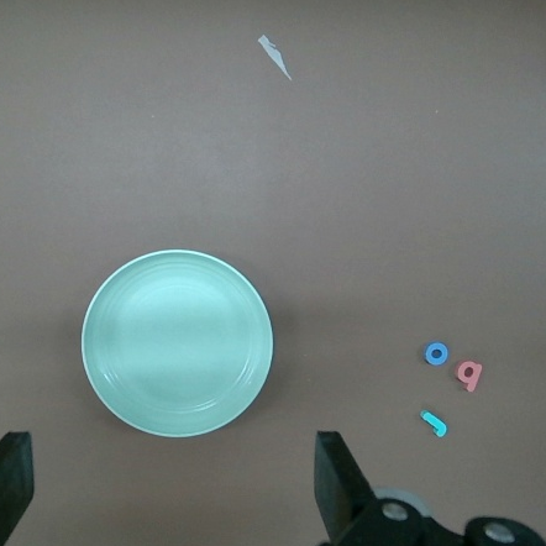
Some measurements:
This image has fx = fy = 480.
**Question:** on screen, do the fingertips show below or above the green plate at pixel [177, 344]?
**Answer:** The fingertips appear below the green plate at pixel [177, 344] in the photo.

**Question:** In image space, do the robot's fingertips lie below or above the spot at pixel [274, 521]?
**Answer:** The robot's fingertips appear above the spot at pixel [274, 521] in the camera image.

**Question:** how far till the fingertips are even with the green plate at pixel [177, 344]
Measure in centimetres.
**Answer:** Around 34.8 cm to go.

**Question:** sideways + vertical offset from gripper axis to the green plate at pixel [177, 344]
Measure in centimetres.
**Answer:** The gripper should go 2.0 cm left and 5.8 cm down.

